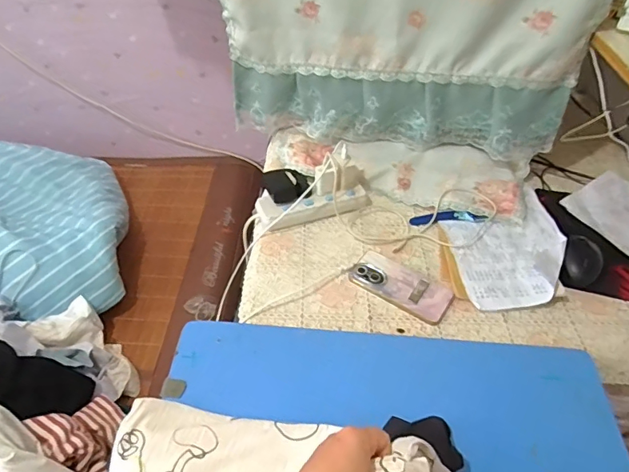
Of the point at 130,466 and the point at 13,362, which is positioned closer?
the point at 130,466

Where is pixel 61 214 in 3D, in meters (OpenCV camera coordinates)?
(-0.617, -0.052, 1.119)

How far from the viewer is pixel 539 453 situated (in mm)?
595

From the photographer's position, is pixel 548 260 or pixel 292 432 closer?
pixel 292 432

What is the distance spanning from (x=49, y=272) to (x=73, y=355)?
196 mm

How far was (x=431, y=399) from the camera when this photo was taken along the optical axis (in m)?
0.65

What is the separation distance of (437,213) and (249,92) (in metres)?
0.46

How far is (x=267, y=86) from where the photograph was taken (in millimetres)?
959

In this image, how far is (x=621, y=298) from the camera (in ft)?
2.64

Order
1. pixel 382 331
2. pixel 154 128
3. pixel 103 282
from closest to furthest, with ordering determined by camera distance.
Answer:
pixel 382 331 → pixel 103 282 → pixel 154 128

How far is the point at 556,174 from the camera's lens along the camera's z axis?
1.02 metres

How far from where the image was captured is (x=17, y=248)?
997 millimetres

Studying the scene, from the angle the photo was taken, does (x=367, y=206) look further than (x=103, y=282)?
No

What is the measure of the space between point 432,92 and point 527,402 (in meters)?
0.57

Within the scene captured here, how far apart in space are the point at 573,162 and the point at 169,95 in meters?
1.10

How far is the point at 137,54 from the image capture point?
1.29 meters

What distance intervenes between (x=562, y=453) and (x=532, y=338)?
0.582 ft

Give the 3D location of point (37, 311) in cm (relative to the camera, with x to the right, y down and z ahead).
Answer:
(-62.2, 17.0, 103.0)

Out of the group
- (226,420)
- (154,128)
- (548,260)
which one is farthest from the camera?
(154,128)

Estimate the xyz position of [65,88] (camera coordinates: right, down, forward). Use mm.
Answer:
(-754, -446, 1387)

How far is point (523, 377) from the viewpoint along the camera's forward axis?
2.173 feet

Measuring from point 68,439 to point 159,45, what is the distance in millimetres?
1006

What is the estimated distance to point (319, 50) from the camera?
2.931ft
